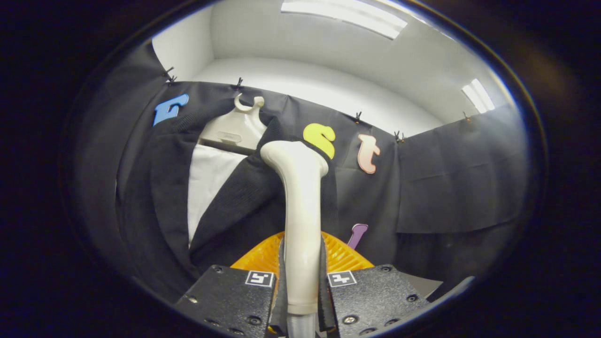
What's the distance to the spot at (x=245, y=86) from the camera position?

763mm

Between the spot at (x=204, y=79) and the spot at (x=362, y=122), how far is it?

1904mm

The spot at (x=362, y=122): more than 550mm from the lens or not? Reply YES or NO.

YES

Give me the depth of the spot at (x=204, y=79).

1184mm

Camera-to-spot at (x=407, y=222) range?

762mm

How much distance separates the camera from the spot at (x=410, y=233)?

711mm

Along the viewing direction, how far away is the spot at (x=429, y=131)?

763mm

